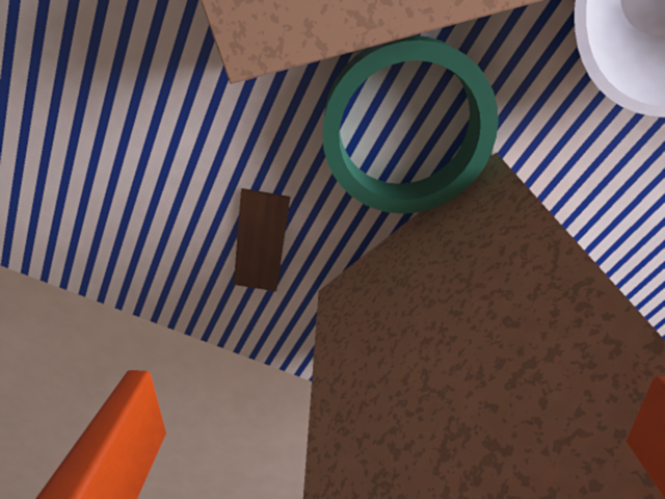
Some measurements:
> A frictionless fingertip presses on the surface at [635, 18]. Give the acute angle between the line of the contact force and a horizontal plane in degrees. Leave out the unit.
89
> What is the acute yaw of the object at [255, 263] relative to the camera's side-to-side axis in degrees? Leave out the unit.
80
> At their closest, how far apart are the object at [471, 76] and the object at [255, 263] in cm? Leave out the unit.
3.7
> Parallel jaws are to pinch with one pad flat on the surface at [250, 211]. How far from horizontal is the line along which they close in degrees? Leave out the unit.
90
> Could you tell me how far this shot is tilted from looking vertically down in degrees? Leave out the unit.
32
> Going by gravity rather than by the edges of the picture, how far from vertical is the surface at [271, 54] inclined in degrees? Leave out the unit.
90
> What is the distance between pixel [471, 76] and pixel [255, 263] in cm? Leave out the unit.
18.0
